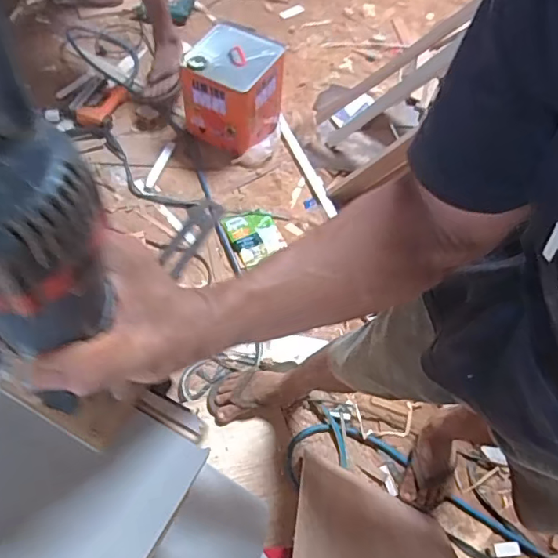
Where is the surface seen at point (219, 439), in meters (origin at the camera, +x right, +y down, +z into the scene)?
(-0.136, 0.360, 1.138)

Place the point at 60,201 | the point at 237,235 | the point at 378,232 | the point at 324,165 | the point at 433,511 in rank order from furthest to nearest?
the point at 324,165, the point at 237,235, the point at 433,511, the point at 378,232, the point at 60,201

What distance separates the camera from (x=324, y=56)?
197.0cm

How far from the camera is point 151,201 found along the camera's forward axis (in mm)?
1519

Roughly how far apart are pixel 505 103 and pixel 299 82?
5.533 feet

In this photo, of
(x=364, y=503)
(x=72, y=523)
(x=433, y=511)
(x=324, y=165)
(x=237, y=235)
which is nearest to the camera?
(x=72, y=523)

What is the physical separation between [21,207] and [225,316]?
0.577 ft

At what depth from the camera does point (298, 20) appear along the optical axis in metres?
2.075

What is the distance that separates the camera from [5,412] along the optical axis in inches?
13.54

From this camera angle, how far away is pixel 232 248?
4.766ft

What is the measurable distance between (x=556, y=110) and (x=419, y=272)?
151mm

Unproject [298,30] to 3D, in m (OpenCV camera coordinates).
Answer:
(0.066, -0.943, 2.045)

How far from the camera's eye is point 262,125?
64.74 inches

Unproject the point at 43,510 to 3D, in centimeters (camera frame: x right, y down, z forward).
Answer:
(-15.2, 14.9, 31.4)

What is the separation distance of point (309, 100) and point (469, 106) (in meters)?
1.578

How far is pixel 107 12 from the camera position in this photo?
6.431 ft

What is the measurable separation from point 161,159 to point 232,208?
0.931 feet

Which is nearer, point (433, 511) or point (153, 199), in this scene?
point (433, 511)

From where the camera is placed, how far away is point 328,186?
1598 mm

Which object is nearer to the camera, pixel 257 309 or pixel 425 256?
pixel 257 309

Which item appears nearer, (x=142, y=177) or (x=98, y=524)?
(x=98, y=524)

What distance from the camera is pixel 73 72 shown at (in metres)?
1.805

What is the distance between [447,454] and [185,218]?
3.040 ft
